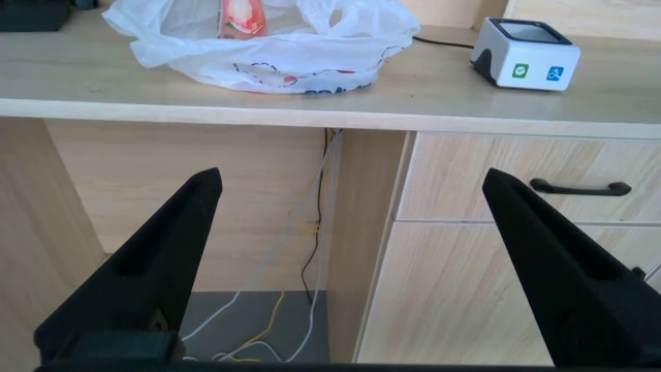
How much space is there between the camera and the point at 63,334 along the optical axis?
0.210 ft

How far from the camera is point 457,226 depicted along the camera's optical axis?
49.2 cm

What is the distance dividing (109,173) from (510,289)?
1022mm

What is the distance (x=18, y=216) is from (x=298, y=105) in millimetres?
822

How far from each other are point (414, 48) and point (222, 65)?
0.33 m

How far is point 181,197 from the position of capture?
0.10m

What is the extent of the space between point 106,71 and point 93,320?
444 millimetres

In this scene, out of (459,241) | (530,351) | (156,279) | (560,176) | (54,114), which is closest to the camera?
(156,279)

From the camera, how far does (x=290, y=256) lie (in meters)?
1.17

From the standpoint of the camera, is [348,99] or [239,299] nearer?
[348,99]

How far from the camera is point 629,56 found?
0.59 m

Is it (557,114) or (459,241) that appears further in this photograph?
(459,241)

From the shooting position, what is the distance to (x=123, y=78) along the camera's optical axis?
0.40 m

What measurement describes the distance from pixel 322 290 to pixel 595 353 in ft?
4.00

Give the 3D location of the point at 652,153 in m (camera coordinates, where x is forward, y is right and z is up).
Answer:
(0.420, 0.408, 0.053)

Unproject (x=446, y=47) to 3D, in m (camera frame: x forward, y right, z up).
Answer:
(0.563, 0.199, 0.249)

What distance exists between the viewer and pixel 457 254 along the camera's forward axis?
0.54 m

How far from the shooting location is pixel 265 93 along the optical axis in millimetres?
378

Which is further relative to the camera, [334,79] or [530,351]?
[530,351]

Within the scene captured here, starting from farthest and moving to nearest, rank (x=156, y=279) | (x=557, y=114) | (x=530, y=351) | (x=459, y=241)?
1. (x=530, y=351)
2. (x=459, y=241)
3. (x=557, y=114)
4. (x=156, y=279)

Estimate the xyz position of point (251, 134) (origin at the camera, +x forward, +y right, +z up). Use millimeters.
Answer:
(872, -201, 155)

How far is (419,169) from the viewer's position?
0.42 metres

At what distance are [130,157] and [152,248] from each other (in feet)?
3.16
